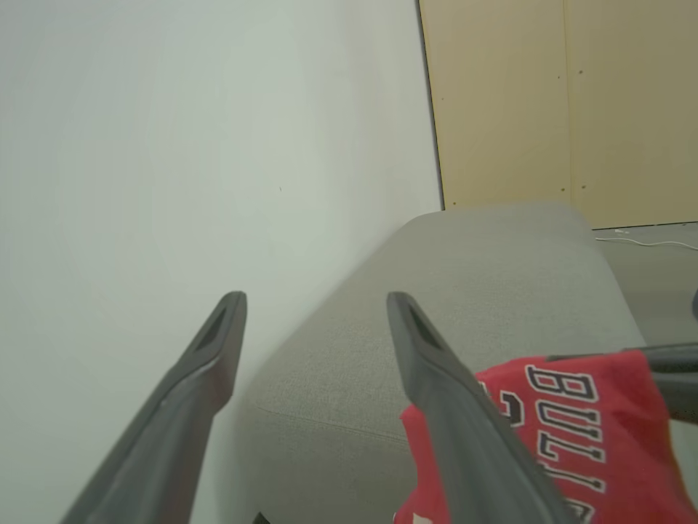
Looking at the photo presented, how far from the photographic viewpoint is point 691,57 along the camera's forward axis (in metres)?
1.10

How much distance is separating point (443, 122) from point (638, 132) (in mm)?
657

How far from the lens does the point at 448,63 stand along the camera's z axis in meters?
1.37

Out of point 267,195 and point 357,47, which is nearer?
point 267,195

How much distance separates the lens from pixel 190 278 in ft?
1.68

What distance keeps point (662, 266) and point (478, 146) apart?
0.79 m

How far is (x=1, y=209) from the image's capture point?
1.035 ft

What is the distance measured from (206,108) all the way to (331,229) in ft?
1.33

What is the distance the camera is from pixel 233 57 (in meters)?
0.56

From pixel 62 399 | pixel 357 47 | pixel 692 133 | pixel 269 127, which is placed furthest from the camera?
pixel 692 133

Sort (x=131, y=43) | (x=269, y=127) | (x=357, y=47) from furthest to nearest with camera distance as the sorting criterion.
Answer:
(x=357, y=47) → (x=269, y=127) → (x=131, y=43)

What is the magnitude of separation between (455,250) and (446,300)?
10.24 inches

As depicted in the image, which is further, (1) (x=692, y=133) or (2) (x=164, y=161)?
(1) (x=692, y=133)

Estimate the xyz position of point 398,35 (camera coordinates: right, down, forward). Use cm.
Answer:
(17.8, -80.8, 124.4)

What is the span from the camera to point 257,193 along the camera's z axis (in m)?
0.63

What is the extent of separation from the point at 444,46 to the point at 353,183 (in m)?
0.81

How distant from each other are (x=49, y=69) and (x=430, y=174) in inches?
53.35

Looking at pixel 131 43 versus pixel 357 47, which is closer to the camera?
pixel 131 43

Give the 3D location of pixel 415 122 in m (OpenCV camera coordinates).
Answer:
(0.252, -0.529, 1.351)

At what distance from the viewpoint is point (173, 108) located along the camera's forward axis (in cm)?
47.6

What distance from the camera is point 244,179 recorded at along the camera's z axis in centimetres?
60.2

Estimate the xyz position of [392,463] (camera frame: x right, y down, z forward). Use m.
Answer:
(0.047, 0.221, 0.397)

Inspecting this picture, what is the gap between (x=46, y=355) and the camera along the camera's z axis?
0.35 m
